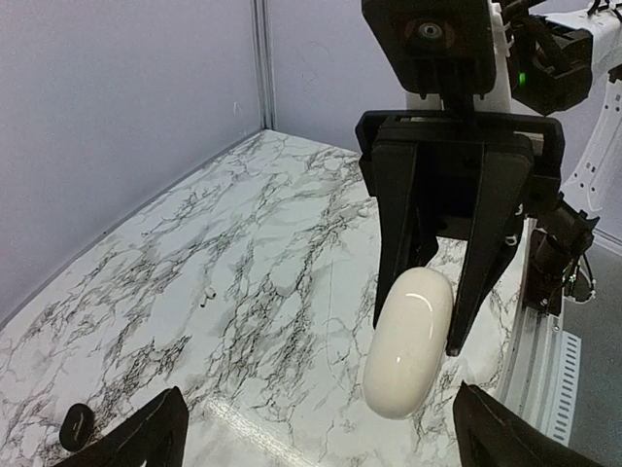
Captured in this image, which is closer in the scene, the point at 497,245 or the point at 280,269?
the point at 497,245

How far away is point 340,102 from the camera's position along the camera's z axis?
0.766m

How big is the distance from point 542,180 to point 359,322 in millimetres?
332

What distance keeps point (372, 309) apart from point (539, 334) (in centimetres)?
25.9

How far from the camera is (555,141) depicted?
0.114 m

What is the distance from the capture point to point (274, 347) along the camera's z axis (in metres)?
0.400

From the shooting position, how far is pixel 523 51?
165mm

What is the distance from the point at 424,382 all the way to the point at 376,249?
0.435 meters

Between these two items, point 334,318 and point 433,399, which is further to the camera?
point 334,318

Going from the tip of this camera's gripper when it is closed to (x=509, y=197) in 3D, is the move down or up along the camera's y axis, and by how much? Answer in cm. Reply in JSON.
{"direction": "up", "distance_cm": 6.9}

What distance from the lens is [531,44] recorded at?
15.7 centimetres

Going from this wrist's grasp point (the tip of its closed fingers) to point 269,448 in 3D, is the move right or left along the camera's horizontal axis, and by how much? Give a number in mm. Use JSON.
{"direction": "left", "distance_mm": 52}

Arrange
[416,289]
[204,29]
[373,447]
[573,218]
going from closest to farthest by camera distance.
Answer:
[416,289] → [373,447] → [573,218] → [204,29]

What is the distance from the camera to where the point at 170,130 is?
2.146ft

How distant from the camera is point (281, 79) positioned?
0.816 metres

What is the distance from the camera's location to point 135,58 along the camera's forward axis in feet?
1.657

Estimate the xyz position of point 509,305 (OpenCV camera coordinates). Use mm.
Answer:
(290, 98, 430)

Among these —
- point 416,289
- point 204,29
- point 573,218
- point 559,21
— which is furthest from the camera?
point 204,29

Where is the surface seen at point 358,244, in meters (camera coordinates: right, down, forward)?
(0.067, 0.007, 0.532)

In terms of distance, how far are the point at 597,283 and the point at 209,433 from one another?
2.196 feet

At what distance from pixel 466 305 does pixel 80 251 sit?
0.677m

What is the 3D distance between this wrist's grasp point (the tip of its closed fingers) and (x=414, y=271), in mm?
56

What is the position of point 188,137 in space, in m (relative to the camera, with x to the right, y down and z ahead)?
(-0.302, -0.240, 0.705)

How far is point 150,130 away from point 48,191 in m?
0.249

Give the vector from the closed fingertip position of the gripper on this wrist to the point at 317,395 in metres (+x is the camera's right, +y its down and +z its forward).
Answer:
(-0.001, 0.127, 0.261)

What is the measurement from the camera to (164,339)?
40.6 centimetres

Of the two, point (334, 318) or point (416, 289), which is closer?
point (416, 289)
